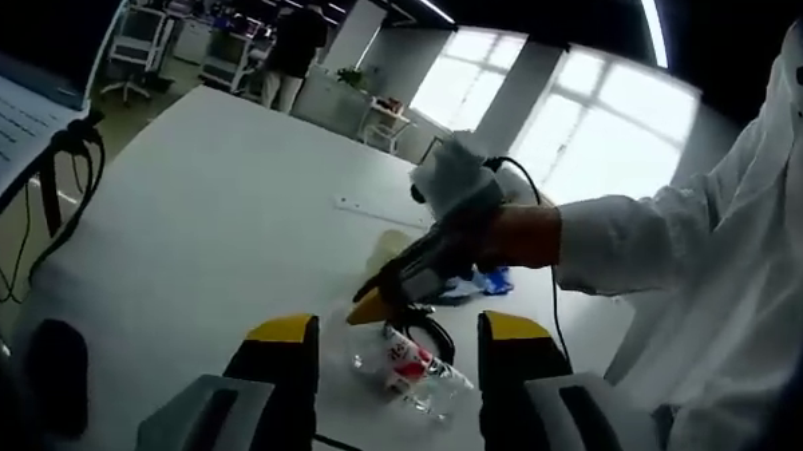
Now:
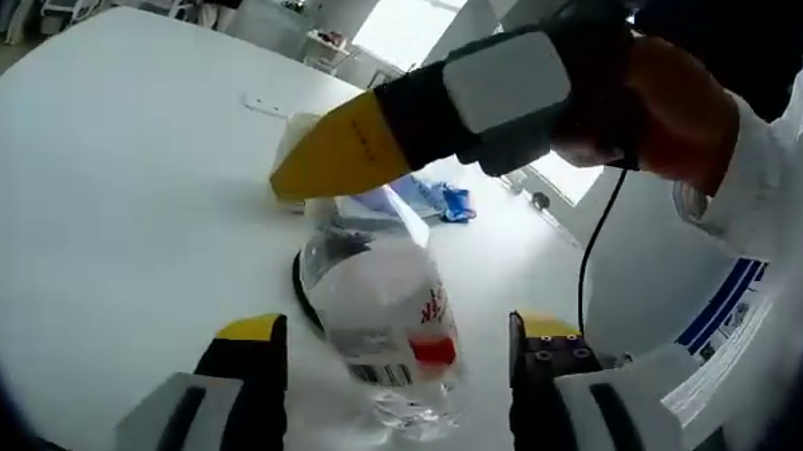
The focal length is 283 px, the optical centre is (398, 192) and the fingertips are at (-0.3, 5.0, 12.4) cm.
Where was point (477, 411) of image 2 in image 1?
[465, 411]
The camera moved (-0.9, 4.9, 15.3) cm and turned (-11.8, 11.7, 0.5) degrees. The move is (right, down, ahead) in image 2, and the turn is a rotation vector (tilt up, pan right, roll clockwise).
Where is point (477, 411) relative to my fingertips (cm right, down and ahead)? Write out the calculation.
Same point in image 1: (465, 411)
Lens distortion: too large to triangulate
Estimated depth ≈ 16.9 cm
Right of the camera ≈ 6.3 cm
Down from the camera ≈ 17.4 cm
From the fingertips = (right, down, depth) − fingertips = (6.3, 17.4, 16.9) − (-0.3, 5.0, 12.4) = (6.6, 12.4, 4.5) cm
Between the fingers? no
